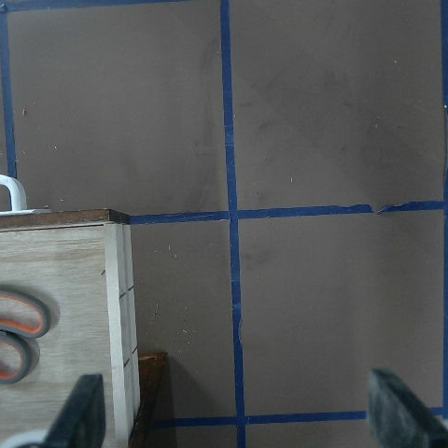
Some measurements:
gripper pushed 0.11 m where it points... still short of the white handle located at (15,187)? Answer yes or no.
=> yes
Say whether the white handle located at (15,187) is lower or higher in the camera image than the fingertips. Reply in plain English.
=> The white handle located at (15,187) is higher in the camera image.
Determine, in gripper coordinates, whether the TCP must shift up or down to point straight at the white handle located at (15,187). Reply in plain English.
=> For pointing at the white handle located at (15,187), the required vertical shift in the gripper frame is up.
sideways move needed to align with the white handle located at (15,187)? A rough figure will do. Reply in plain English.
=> Relative to the jaws, the side-to-side position of the white handle located at (15,187) is 16 cm left.
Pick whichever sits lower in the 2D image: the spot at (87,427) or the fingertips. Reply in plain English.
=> In the 2D image, the spot at (87,427) appears lower than the fingertips.
